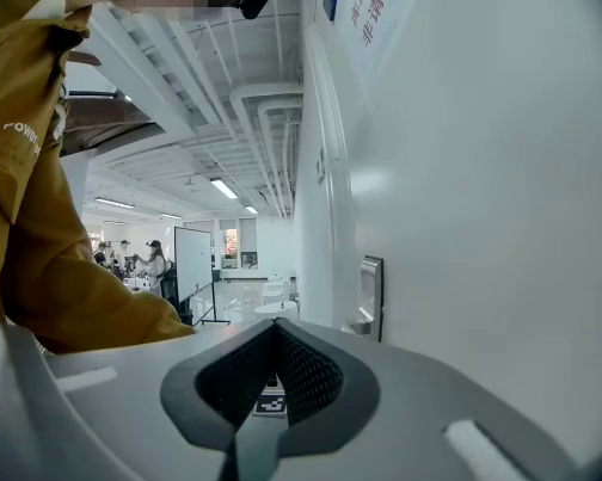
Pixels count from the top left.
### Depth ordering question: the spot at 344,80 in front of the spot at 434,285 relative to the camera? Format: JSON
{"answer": false}

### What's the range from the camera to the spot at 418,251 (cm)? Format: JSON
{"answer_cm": 20.0}

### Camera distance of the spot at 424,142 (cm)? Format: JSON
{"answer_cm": 16.8}

